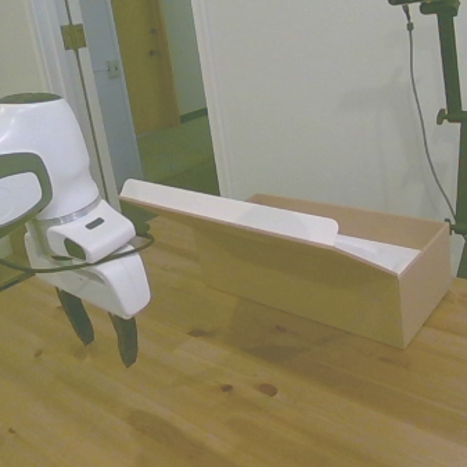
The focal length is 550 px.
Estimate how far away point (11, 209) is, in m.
0.536
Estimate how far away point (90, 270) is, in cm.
62.9
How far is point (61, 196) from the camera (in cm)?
59.6
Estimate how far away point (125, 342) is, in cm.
66.5
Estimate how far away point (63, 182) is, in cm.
59.2
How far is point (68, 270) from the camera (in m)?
0.660
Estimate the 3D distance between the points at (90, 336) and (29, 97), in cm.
34.7
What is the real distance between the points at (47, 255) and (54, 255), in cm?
5.6
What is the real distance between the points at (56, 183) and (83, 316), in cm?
23.3
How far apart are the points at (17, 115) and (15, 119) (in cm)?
0.5
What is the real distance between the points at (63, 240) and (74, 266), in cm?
6.6
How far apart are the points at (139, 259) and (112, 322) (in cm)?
9.8
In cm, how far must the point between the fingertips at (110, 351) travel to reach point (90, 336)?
4.1
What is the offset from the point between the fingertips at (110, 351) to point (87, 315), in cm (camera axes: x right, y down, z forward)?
-3.4, -4.2, 1.7
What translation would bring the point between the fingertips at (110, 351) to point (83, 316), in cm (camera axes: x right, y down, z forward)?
-3.8, -4.2, 1.2
